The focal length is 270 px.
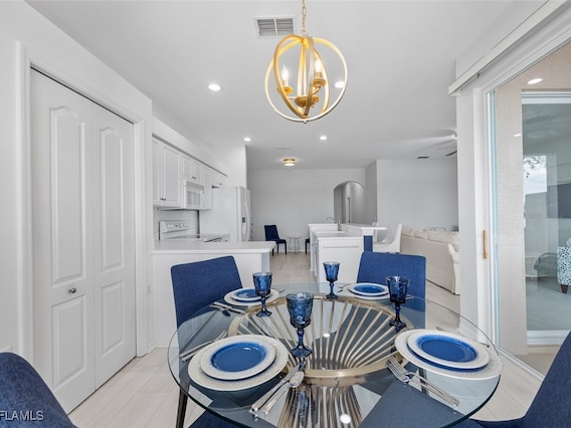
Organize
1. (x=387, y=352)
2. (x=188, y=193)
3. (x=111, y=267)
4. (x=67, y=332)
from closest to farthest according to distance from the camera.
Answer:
(x=387, y=352) < (x=67, y=332) < (x=111, y=267) < (x=188, y=193)

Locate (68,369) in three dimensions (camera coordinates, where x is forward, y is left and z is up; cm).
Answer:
(171, 132, -95)

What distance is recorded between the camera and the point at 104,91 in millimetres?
1994

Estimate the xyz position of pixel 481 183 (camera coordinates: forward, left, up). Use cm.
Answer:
(227, -171, 27)

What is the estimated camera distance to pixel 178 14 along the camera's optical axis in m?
1.91

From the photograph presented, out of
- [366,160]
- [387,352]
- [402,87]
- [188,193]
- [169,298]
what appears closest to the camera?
[387,352]

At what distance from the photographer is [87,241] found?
73.0 inches

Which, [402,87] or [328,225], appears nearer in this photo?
[402,87]

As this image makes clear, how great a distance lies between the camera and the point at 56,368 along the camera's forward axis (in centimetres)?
164

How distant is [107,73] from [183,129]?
7.45 ft

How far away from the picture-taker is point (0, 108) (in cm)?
134

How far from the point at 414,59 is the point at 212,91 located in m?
2.13

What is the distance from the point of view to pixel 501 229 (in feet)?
7.08

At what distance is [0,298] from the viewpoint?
51.8 inches

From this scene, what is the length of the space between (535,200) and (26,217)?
10.6 ft

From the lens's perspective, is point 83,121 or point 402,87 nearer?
point 83,121

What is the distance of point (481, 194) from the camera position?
227cm

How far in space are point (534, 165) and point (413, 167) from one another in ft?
18.1

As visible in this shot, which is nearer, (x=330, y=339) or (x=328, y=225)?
(x=330, y=339)

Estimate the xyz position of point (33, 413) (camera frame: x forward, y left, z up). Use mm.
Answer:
(414, 370, -295)

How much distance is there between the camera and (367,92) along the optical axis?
314cm

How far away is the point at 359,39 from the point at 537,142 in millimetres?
1560

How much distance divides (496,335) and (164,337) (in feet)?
9.45
